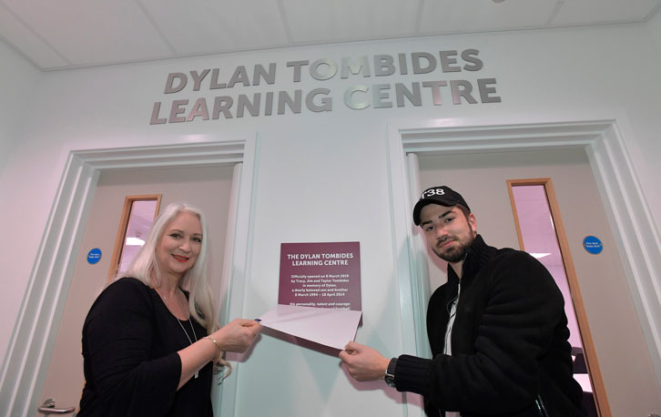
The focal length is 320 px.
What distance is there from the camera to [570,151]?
184 cm

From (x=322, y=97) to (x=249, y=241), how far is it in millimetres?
969

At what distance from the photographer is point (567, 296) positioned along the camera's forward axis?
1.62 metres

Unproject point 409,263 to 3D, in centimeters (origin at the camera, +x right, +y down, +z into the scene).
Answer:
(38, 27, 154)

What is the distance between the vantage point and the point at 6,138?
79.4 inches

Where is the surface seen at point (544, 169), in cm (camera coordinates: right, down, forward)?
(123, -22, 181)

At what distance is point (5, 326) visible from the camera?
167 cm

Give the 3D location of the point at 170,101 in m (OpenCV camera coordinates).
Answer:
(-1.03, -0.69, 2.04)

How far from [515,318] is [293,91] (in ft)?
5.50

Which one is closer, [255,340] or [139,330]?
[139,330]

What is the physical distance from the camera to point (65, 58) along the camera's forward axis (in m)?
2.15

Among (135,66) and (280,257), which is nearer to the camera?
(280,257)

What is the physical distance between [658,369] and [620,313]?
0.84 ft

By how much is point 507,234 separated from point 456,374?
0.98 metres

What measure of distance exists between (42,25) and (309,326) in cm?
241

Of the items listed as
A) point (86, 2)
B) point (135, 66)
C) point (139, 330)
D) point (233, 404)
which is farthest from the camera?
point (135, 66)

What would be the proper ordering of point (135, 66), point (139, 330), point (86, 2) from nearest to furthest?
point (139, 330) → point (86, 2) → point (135, 66)

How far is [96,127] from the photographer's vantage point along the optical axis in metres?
2.03

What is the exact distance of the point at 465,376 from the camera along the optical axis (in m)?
0.94

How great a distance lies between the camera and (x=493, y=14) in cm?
188

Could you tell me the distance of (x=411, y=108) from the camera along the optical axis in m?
1.85

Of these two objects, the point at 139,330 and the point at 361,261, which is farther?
the point at 361,261

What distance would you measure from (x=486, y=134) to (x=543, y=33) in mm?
818
